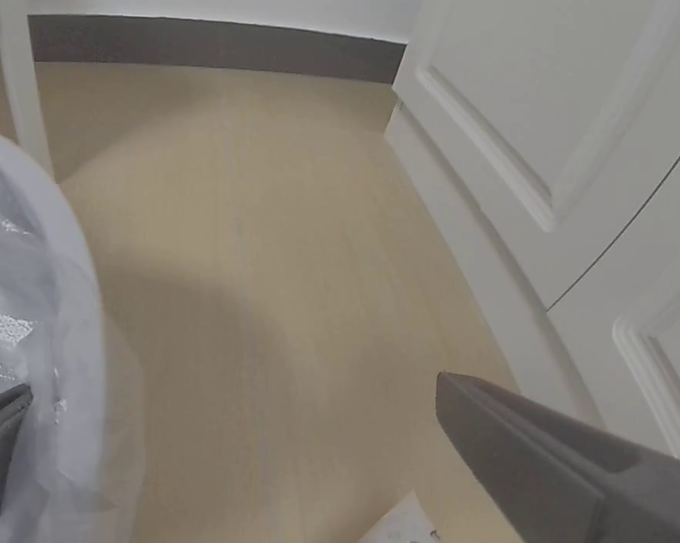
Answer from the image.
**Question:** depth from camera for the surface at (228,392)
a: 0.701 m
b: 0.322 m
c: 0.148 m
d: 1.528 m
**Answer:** b

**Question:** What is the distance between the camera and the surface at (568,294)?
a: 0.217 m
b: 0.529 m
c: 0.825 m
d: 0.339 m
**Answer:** d

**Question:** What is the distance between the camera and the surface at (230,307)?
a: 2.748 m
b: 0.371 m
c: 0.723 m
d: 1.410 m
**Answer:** b

